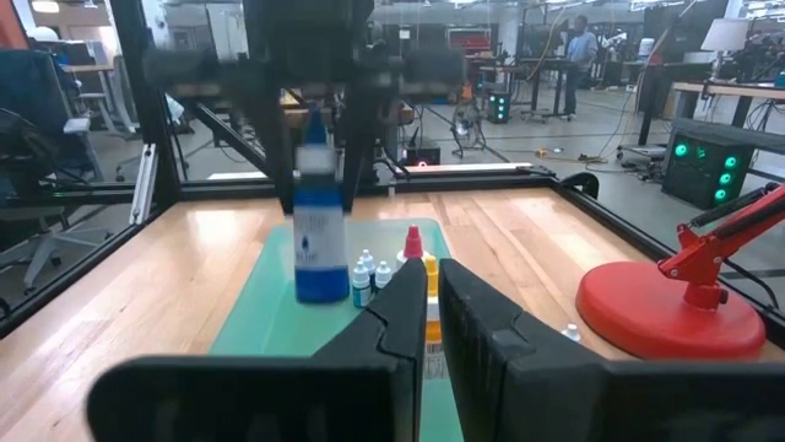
1. How far are the tips of the gripper jaws from the red lamp? Roughly is fine.
about 35 cm
